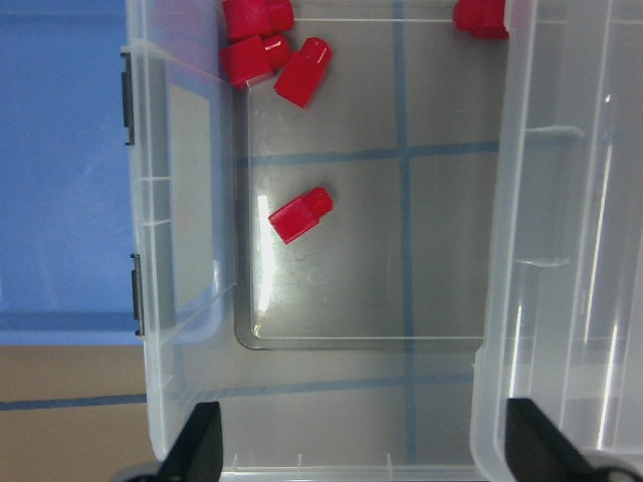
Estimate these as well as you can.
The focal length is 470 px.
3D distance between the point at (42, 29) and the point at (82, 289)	9.7 in
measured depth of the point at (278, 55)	15.7 in
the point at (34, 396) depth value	19.1 in
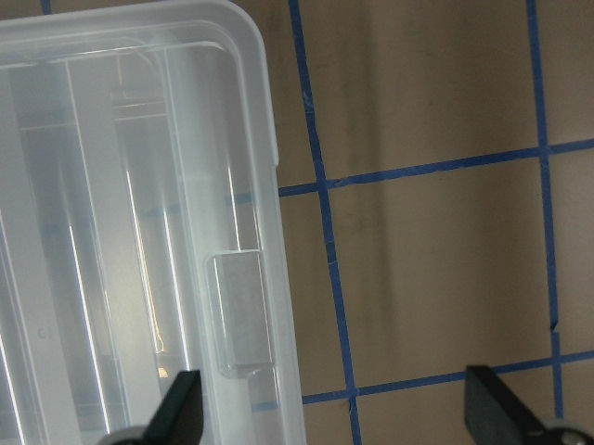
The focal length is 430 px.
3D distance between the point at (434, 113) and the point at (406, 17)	3.9 in
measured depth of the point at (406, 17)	17.0 in
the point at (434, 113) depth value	17.6 in
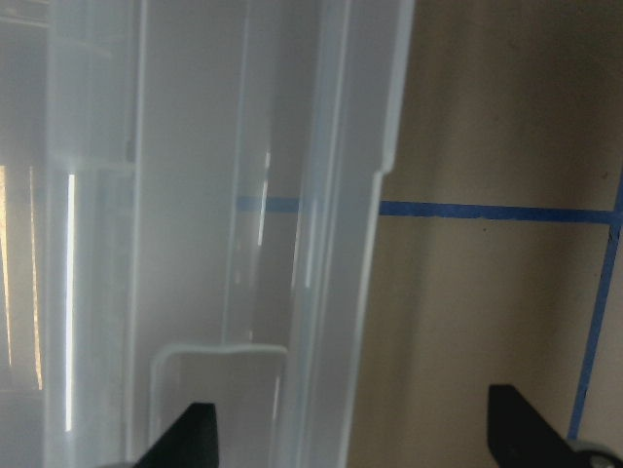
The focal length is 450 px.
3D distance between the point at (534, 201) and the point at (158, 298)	10.9 in
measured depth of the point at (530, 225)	13.3 in
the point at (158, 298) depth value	11.8 in
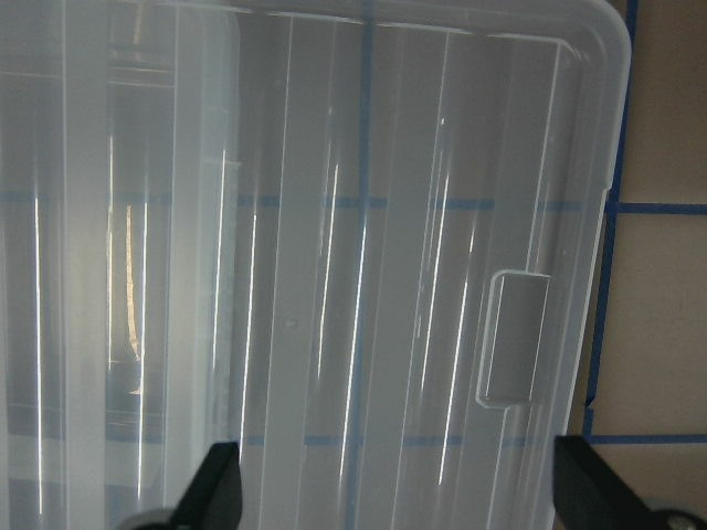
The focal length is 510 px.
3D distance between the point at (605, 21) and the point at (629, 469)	17.9 in
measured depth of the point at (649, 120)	18.6 in
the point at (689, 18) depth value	18.0 in
